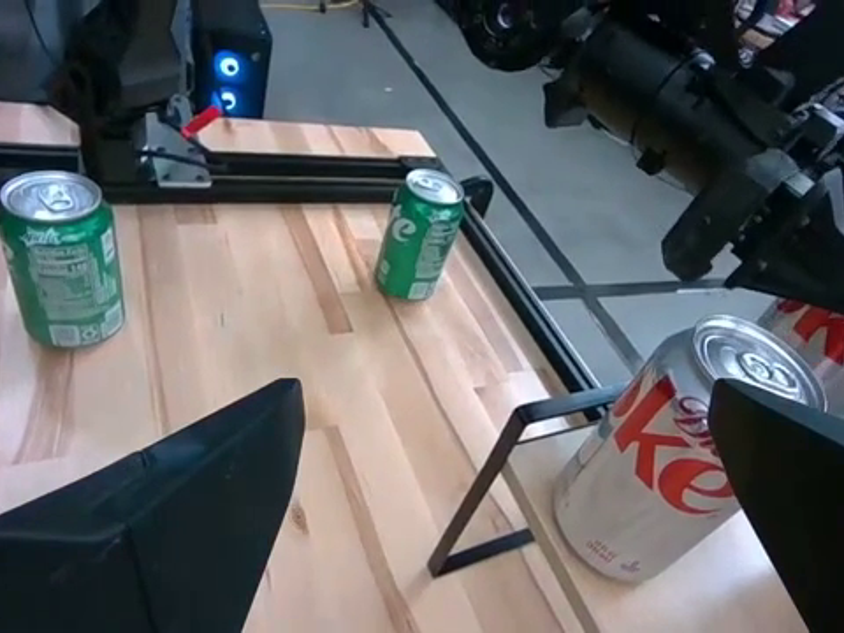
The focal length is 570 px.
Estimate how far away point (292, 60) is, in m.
2.84
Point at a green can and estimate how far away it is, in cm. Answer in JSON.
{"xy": [55, 220], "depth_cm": 35.3}
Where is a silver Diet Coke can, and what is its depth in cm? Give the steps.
Position in the image: (644, 500)
Endpoints: (585, 560), (773, 338)
Span in the image = sqrt((773 - 585)^2 + (560 - 338)^2) = 291 px
Real span: about 12.6 cm
Depth = focal length * real span / span in the image = 570 * 12.6 / 291 = 24.7 cm
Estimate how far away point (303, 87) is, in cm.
266.9
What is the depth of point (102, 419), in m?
0.40
